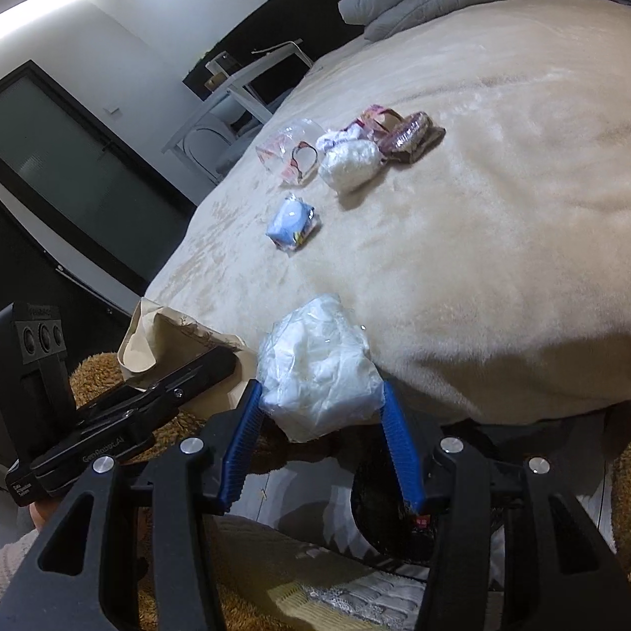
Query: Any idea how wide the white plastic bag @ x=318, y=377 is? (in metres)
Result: 0.042
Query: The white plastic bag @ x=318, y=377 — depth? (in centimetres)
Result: 10.8
